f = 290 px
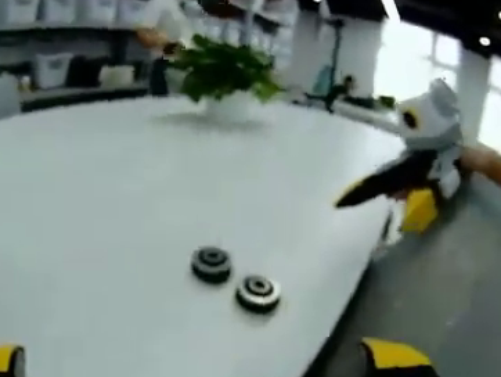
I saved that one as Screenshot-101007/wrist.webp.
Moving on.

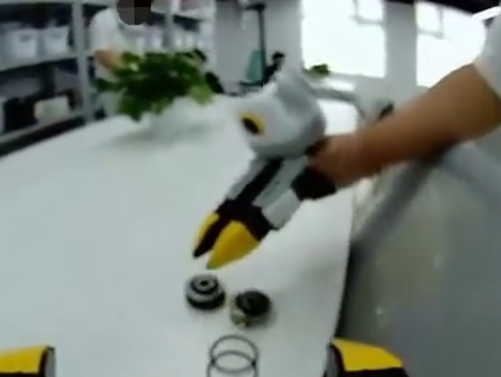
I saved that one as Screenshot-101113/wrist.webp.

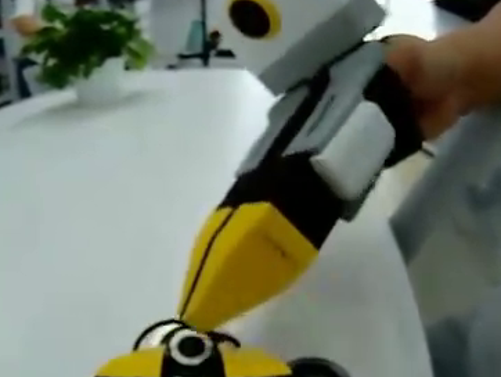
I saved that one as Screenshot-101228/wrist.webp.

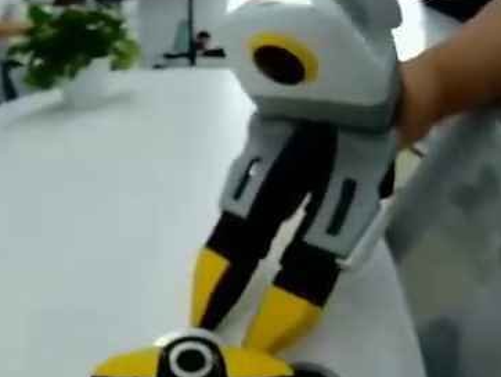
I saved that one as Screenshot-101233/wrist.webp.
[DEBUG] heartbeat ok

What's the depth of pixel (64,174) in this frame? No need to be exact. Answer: 0.31 m
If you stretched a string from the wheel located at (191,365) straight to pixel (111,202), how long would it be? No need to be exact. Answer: 0.20 m
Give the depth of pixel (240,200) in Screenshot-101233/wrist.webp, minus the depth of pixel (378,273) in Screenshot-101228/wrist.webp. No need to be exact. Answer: -0.05 m
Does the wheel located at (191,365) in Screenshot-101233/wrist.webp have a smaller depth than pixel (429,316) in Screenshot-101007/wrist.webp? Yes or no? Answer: yes
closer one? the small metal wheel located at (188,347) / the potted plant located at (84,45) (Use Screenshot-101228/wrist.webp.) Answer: the small metal wheel
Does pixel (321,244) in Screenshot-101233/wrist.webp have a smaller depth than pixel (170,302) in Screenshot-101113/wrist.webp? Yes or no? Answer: yes
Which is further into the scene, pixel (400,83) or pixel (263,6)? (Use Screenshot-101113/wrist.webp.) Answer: pixel (400,83)
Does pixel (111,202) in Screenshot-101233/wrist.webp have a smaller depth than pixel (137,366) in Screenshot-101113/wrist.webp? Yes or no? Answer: no
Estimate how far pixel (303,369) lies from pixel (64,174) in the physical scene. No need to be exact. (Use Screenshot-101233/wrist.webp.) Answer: 0.33 m
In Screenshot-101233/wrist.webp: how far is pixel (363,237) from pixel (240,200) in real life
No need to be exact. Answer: 0.07 m
